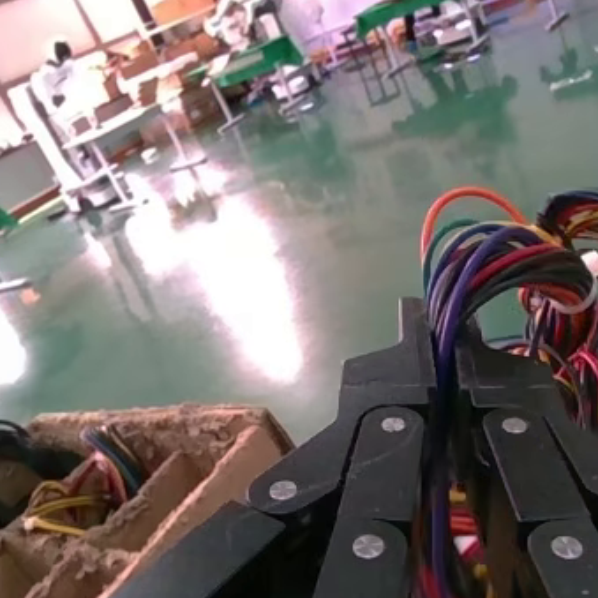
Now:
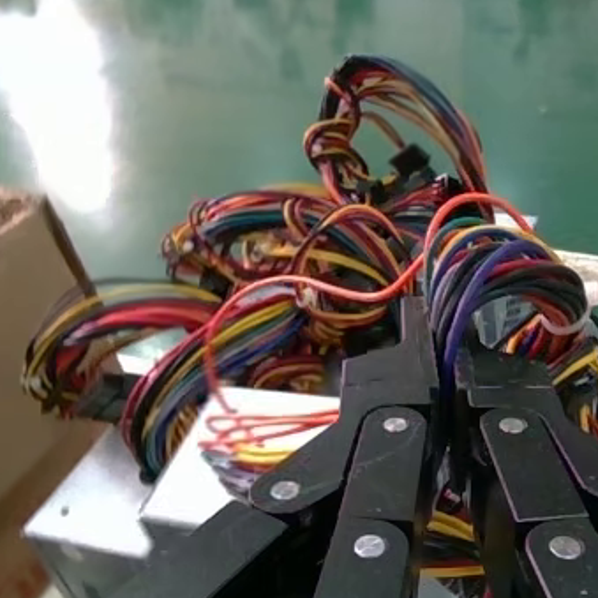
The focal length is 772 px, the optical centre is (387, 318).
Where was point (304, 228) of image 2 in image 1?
hidden
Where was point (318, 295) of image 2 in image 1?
hidden
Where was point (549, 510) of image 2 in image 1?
on the gripper
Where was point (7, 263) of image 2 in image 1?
[240, 486]
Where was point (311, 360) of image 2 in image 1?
out of view
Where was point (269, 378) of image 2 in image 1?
hidden
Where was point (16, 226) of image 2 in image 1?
[243, 446]
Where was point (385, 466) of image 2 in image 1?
on the gripper
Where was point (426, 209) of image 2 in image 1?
out of view
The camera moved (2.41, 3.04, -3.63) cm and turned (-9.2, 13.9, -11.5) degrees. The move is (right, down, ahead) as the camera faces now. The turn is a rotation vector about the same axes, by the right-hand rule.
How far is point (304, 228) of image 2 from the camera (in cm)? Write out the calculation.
In image 1: hidden, so can't triangulate
Estimated depth ≈ 33.8 cm
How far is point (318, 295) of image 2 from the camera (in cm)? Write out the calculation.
In image 1: hidden, so can't triangulate
Estimated depth ≈ 32.9 cm
